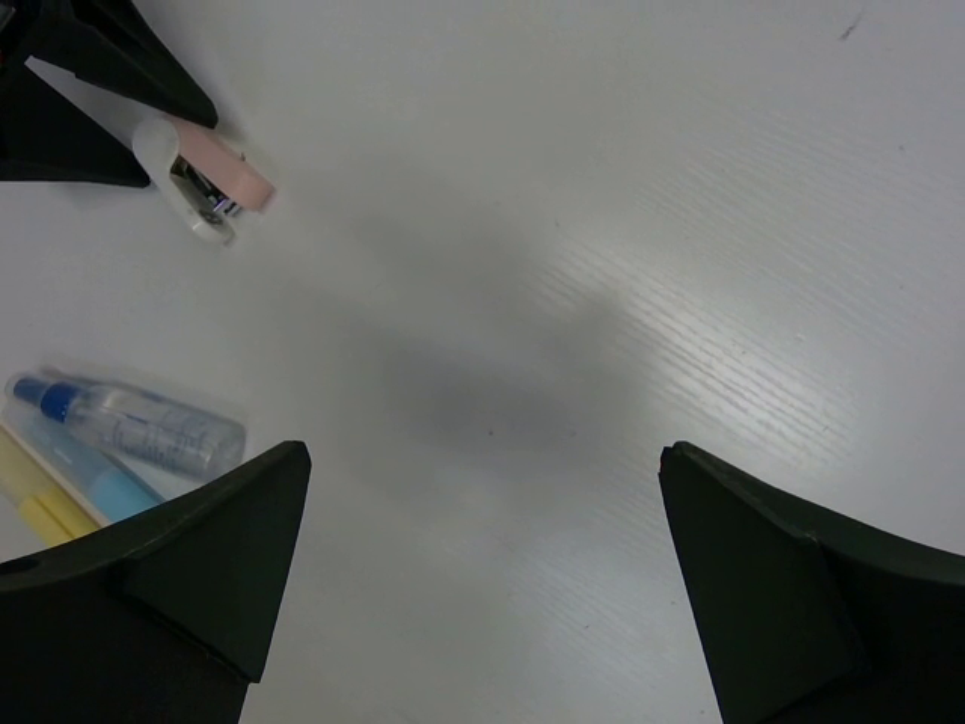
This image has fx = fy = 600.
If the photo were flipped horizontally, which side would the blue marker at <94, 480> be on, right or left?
right

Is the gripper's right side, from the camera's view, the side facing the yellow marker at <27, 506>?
no

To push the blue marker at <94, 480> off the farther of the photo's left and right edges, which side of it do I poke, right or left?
left

